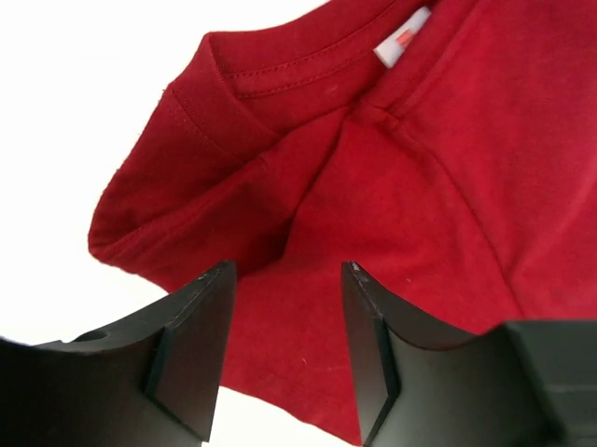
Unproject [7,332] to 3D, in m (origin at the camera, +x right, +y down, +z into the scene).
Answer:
(-0.141, 0.050, 0.173)

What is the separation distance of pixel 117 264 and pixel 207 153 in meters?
0.059

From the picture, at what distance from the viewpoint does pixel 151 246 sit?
151mm

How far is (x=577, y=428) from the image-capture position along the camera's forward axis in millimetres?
29

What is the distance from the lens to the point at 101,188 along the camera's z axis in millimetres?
158

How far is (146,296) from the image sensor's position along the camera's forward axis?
182 mm

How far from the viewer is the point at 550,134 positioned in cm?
16.8

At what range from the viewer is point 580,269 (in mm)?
215

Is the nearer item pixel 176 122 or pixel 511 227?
pixel 176 122

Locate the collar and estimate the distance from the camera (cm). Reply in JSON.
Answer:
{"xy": [281, 70], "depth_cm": 14.9}

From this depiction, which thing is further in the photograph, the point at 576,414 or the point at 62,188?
the point at 62,188

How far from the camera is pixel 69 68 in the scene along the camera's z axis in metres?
0.139

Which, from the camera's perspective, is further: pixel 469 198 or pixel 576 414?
pixel 469 198

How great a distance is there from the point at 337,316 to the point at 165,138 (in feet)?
0.412

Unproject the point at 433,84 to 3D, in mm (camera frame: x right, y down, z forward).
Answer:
(56, -61, 153)

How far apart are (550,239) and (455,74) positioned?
0.365ft

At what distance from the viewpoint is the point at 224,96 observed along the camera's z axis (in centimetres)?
14.5

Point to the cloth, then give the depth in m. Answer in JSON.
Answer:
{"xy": [410, 186], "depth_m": 0.176}

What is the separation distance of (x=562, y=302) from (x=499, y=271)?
0.166 feet
